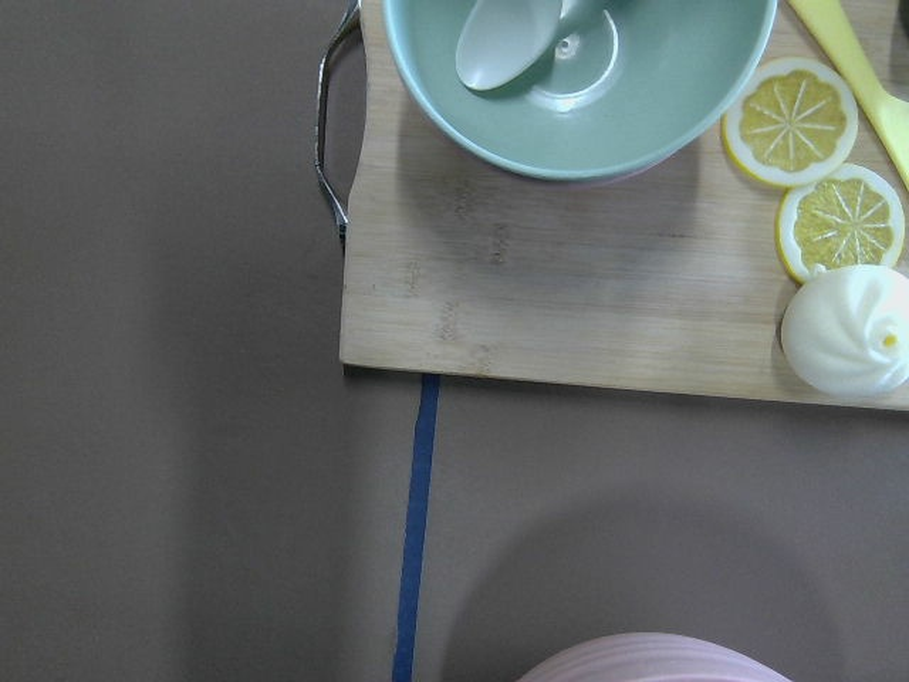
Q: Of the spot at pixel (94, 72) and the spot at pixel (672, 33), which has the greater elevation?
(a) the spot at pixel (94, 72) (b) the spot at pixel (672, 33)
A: (b)
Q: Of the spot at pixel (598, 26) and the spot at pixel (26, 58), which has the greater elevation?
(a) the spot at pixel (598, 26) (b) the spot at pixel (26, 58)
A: (a)
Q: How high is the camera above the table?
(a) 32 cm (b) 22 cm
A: (a)
